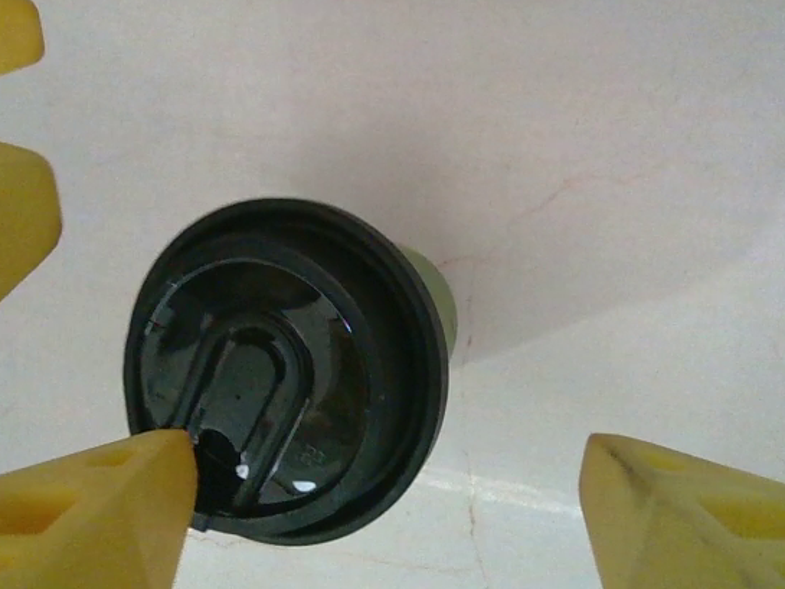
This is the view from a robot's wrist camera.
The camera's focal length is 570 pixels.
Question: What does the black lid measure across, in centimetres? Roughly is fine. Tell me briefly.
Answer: In reality, the black lid is 8 cm wide.

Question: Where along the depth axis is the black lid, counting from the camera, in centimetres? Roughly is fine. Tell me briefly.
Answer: The black lid lies at roughly 13 cm from the camera.

